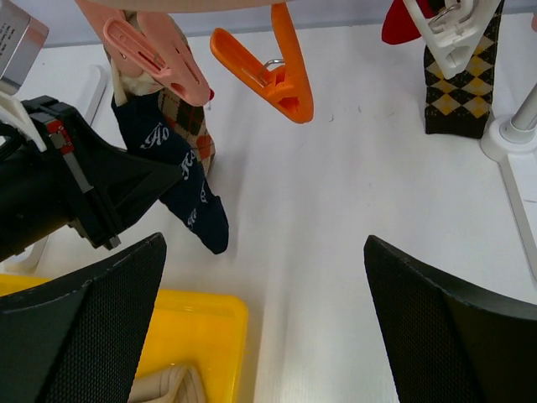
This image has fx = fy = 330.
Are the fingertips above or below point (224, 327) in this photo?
above

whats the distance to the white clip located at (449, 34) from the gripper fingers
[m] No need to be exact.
0.12m

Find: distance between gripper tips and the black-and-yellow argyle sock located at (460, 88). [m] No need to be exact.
0.38m

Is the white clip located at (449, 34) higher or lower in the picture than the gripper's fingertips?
higher

